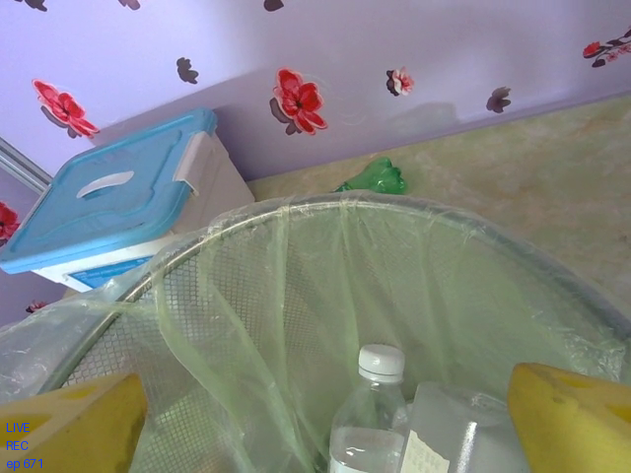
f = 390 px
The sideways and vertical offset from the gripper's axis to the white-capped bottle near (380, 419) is 4.1 cm right and 15.6 cm down.
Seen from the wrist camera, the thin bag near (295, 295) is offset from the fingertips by 1.5 cm left.
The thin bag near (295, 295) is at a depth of 23.3 cm.
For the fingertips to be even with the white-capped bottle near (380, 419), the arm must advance 12.0 cm.
